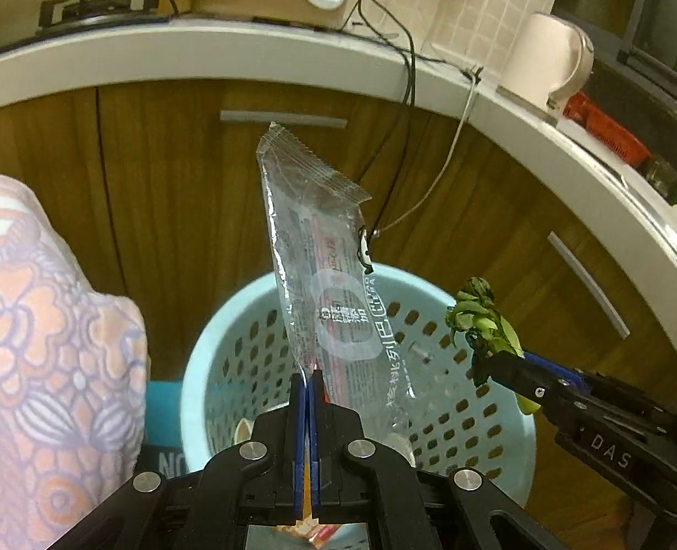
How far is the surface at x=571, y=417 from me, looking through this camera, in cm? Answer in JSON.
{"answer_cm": 10.4}
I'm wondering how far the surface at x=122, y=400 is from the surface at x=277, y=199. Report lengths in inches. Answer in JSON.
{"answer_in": 5.2}
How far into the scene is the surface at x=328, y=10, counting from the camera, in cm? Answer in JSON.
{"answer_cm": 38.3}
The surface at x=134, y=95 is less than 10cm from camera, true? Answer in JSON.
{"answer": false}
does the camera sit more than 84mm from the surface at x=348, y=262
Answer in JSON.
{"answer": true}
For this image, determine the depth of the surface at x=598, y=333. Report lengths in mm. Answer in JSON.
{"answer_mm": 280}
